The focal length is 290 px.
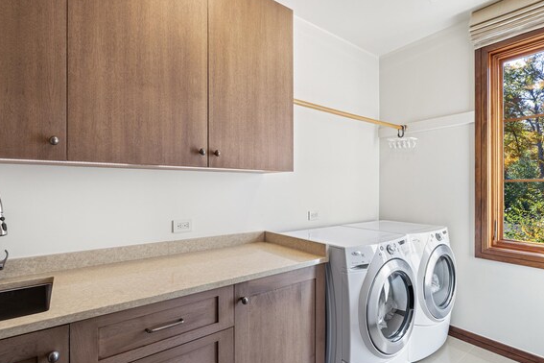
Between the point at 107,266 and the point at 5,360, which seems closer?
the point at 5,360

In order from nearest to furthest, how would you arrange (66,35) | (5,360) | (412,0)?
(5,360) < (66,35) < (412,0)

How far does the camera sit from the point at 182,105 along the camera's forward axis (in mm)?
1434

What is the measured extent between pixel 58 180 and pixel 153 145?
534 mm

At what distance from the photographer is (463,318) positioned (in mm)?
2428

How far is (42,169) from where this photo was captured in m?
1.42

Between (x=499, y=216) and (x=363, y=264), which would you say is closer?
(x=363, y=264)

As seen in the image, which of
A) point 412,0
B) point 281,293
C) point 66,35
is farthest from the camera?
point 412,0

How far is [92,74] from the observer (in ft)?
3.99

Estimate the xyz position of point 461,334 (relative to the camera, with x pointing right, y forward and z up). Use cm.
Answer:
(164, 242, -131)

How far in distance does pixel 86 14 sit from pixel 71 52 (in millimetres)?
176

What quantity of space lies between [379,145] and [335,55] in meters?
1.06

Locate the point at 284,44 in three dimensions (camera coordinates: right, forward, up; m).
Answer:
(0.08, 1.82, 0.87)

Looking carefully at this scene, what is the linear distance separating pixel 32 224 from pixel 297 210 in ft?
5.52

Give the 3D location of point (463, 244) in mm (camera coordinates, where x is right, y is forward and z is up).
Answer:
(1662, 2436, -542)

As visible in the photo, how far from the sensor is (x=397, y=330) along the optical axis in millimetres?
1851

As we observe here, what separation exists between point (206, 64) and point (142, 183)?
76 centimetres

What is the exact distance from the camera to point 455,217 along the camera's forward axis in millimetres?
2482

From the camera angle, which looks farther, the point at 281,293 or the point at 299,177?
the point at 299,177

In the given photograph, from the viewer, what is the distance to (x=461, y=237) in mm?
2452

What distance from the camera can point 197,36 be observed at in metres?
1.48

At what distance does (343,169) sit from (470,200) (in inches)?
42.9

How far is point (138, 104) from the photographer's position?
1317mm
